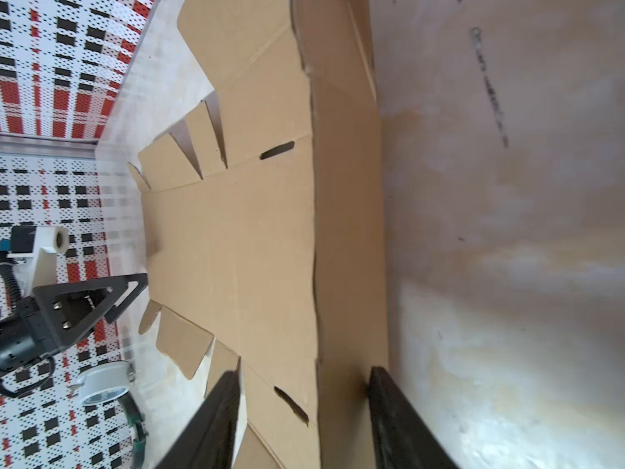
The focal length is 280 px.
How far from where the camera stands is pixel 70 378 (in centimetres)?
61.5

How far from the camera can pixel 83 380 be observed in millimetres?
493

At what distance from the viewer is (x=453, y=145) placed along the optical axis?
0.111 m

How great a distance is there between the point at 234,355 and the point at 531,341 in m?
0.179

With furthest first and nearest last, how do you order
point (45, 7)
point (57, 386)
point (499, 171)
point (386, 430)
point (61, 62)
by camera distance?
point (57, 386)
point (61, 62)
point (45, 7)
point (499, 171)
point (386, 430)

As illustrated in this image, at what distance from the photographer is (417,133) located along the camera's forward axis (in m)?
0.120

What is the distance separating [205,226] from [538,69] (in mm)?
223

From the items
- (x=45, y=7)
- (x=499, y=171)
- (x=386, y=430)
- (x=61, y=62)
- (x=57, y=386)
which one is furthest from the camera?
(x=57, y=386)

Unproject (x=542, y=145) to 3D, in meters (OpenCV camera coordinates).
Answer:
(0.074, -0.027, 0.093)

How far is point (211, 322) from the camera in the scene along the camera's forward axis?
0.800ft

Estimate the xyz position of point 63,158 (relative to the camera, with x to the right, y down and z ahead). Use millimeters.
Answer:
(-602, -173, 643)

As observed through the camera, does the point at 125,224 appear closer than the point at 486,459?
No

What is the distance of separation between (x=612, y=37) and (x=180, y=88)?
1.005 ft

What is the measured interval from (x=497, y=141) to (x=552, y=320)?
0.059m

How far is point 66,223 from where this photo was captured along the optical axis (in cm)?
63.8

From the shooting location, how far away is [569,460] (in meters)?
0.097

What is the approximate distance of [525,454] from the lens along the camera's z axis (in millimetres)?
105

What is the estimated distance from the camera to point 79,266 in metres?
0.648

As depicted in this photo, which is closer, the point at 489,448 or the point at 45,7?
the point at 489,448

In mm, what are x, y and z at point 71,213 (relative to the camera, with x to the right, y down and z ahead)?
(-582, -49, 646)

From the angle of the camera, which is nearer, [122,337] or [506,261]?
[506,261]

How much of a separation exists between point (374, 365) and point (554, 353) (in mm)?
58

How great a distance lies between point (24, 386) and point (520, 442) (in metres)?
0.850
